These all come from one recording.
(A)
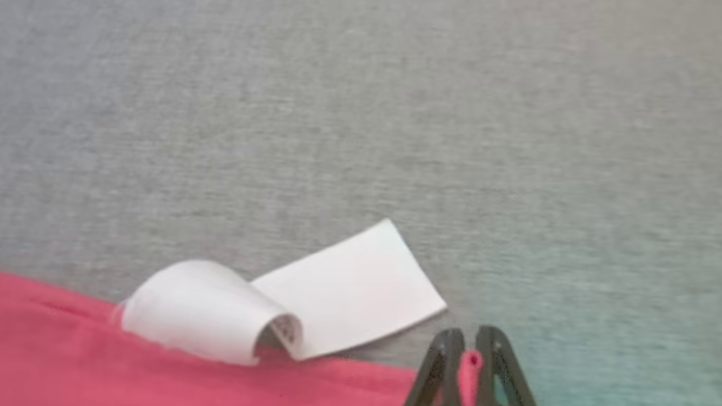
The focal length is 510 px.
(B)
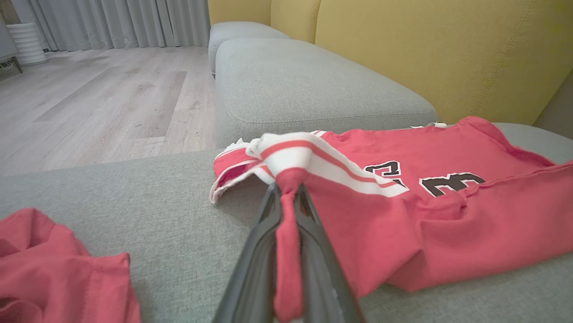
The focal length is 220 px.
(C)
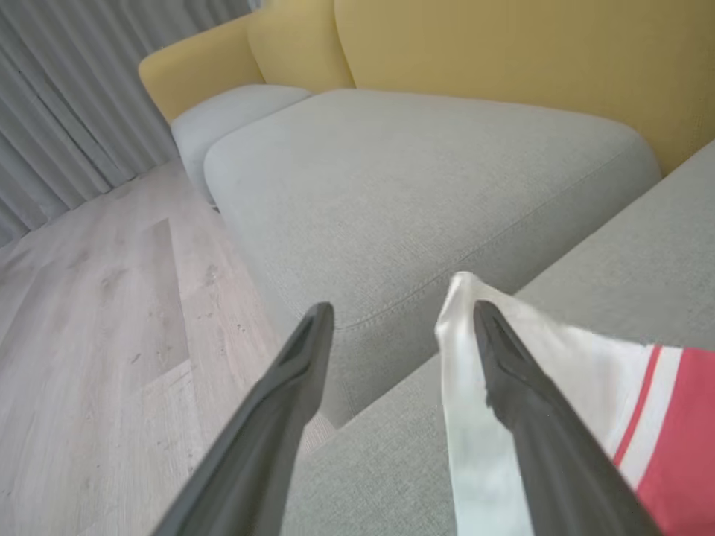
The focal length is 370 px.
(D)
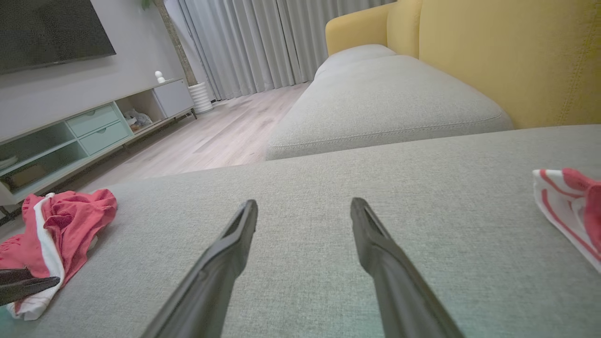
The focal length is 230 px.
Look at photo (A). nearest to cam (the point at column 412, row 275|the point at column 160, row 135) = The point at column 412, row 275
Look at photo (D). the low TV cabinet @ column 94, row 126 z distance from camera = 1.77 m
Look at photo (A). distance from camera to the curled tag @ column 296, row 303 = 0.11 m
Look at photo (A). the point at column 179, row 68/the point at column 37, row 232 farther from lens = The point at column 179, row 68
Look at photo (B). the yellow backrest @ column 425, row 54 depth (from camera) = 0.62 m
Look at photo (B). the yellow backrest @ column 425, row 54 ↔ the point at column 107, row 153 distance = 1.20 m
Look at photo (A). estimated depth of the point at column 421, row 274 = 0.11 m
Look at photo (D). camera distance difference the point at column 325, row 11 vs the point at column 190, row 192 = 2.57 m
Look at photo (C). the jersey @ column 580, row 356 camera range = 0.20 m
